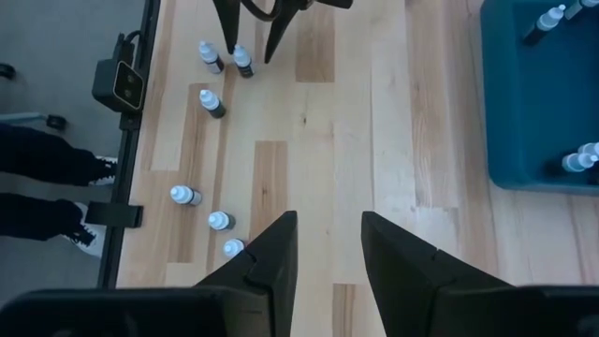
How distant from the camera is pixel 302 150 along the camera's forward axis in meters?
0.346

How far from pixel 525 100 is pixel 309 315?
0.337 meters

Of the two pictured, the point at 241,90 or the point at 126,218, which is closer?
the point at 126,218

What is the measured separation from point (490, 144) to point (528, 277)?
5.48 inches

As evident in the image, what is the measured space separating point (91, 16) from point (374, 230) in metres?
1.866

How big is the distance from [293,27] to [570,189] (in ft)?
1.118

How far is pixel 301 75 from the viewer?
1.204ft

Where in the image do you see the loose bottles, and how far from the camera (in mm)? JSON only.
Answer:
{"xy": [184, 196], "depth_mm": 305}

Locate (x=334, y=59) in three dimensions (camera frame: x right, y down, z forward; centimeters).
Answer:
(4.2, -13.6, 36.9)

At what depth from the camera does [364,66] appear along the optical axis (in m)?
0.364

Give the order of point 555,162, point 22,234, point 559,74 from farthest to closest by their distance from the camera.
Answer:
point 22,234 > point 559,74 > point 555,162

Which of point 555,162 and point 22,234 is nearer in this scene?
point 555,162

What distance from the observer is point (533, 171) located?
324 mm

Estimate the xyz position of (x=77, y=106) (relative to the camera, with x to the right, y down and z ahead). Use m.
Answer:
(-1.001, -0.290, 1.346)

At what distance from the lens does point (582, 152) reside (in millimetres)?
287

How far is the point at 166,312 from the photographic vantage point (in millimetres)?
36

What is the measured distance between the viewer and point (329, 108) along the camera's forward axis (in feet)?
1.166

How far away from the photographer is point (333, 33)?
37.7cm
